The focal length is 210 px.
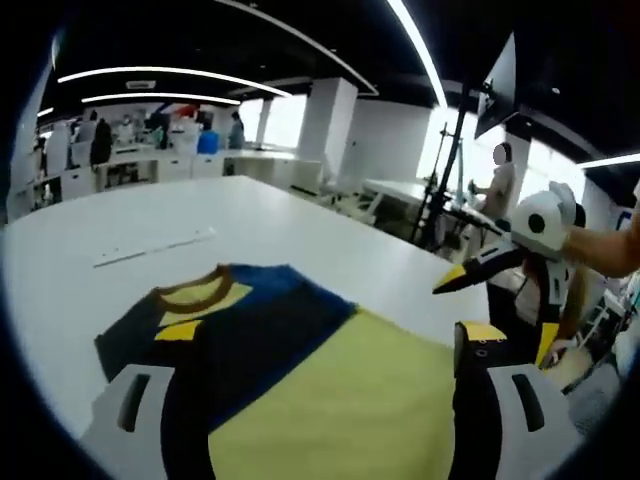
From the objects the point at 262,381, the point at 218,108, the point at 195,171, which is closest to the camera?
the point at 262,381

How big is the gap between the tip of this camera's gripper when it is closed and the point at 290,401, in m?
0.113

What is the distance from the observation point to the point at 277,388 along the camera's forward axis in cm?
16.3

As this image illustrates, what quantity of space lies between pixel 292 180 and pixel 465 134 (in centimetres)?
331.2

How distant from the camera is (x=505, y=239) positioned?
206 mm

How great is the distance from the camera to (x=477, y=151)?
3.012 meters

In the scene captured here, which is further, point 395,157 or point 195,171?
point 395,157

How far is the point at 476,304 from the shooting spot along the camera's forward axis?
0.365 metres

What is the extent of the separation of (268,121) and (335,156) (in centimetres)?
256.0

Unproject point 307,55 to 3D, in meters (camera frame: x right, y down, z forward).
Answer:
(-0.368, -3.155, 2.662)

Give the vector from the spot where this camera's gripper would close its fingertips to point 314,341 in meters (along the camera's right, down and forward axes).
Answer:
(-0.014, 0.073, 0.107)

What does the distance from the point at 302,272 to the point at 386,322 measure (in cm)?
16.7

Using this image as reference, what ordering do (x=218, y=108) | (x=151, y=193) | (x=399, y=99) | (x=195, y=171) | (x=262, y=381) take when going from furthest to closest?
1. (x=218, y=108)
2. (x=399, y=99)
3. (x=195, y=171)
4. (x=151, y=193)
5. (x=262, y=381)

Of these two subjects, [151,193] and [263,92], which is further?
[263,92]

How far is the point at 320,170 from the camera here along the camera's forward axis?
128.94 inches

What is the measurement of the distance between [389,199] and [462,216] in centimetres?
189.4

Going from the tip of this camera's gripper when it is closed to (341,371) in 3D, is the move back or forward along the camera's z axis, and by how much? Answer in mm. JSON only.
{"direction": "forward", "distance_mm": 75}

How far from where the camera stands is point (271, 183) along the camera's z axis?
2.808m

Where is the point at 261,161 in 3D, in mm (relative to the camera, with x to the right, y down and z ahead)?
(-911, -1033, 2655)

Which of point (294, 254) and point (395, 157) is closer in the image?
point (294, 254)

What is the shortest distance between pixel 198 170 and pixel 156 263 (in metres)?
2.049

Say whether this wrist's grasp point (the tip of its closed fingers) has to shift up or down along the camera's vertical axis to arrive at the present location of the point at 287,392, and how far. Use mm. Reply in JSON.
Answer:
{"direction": "down", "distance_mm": 98}

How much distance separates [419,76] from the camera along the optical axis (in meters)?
2.651

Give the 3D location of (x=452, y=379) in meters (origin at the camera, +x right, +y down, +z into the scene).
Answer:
(0.159, 0.182, 0.193)

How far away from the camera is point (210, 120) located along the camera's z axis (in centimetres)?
382.2

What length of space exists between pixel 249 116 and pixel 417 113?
456.1 cm

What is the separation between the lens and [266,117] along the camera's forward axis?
16.595ft
